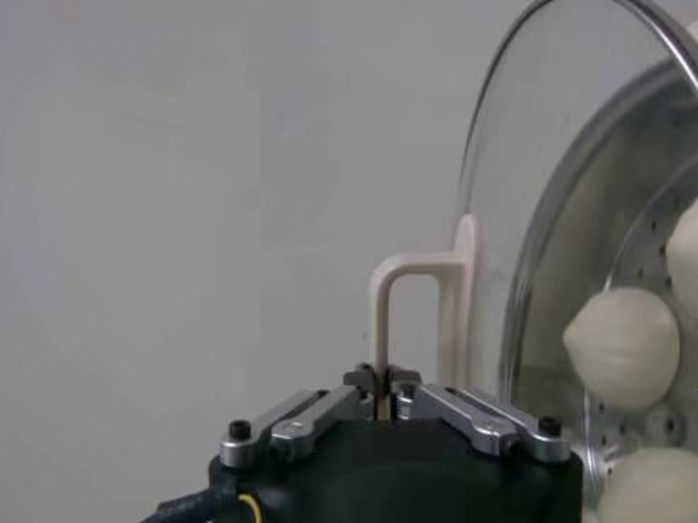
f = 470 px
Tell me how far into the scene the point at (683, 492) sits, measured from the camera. The distance between the lens and the point at (683, 492) is 21.8cm.
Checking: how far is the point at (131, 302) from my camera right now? In this image, the depth of the point at (131, 302) is roughly 54.3cm.
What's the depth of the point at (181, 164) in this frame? In this image, the depth of the point at (181, 164) is roughly 52.8cm.
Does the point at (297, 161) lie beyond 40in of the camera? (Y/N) N
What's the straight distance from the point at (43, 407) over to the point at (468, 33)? The direct distance between the point at (43, 407) and the point at (468, 33) works out to 65.4cm.
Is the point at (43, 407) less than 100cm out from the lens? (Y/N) Y
